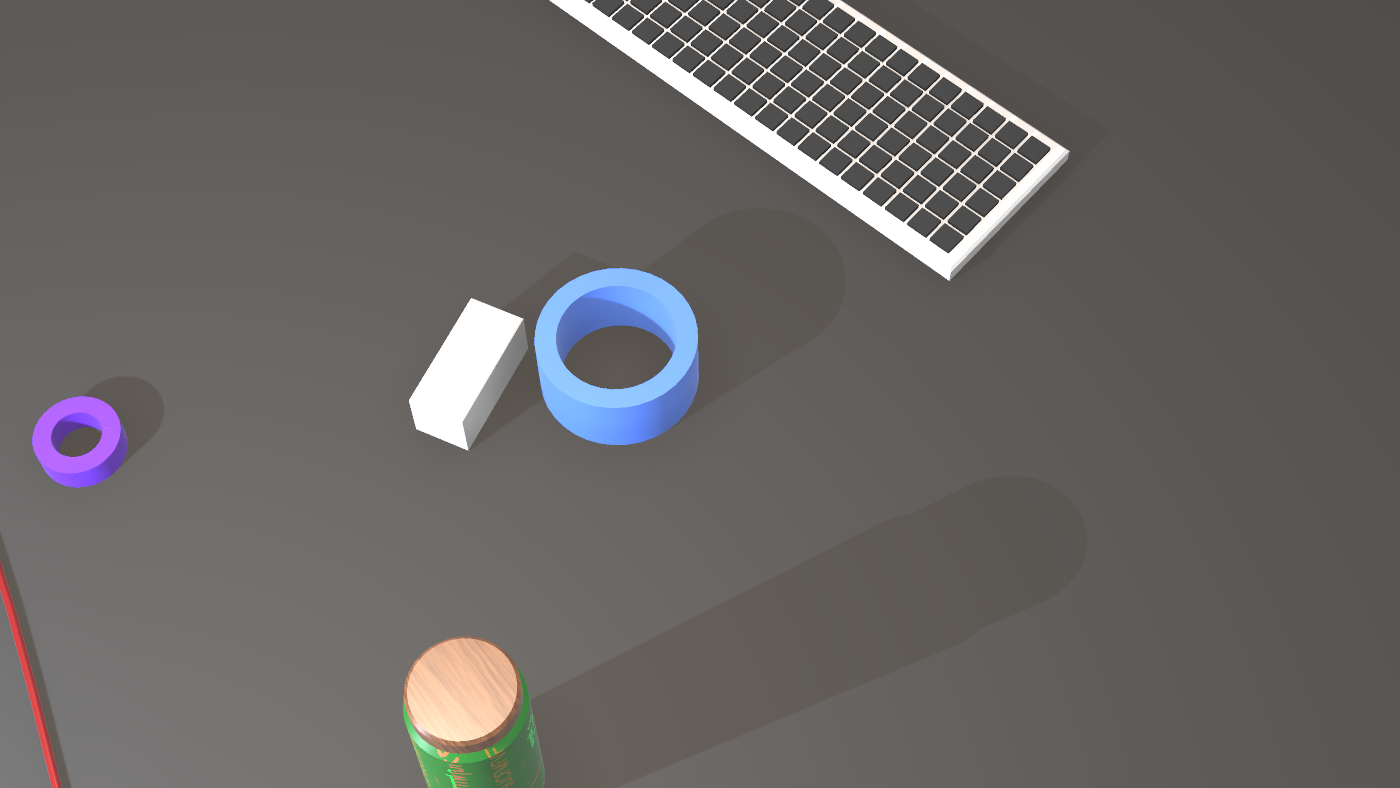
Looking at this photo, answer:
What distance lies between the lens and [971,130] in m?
1.49

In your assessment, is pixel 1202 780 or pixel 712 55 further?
pixel 712 55

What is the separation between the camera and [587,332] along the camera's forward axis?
56.20 inches

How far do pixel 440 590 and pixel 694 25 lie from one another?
45.3cm

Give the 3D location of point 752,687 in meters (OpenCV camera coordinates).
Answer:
(0.031, 0.175, 1.306)

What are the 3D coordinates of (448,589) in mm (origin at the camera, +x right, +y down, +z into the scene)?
(-154, 120, 1340)

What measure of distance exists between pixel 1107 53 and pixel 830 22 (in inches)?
7.73

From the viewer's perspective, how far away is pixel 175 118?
152.1cm

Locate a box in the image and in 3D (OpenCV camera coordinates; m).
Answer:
(469, 374), at (-0.144, -0.012, 1.371)

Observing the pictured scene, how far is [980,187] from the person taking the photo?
1.47m

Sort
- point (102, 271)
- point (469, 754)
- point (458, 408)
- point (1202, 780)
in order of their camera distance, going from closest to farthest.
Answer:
1. point (469, 754)
2. point (1202, 780)
3. point (458, 408)
4. point (102, 271)

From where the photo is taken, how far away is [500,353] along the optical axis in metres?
1.38

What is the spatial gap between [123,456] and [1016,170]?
614mm

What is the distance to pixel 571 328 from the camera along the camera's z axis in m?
1.41

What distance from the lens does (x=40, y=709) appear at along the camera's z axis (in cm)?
129.9

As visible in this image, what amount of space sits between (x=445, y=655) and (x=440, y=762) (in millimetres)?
57

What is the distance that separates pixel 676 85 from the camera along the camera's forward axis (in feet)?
4.99

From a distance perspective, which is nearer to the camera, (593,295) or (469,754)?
(469,754)
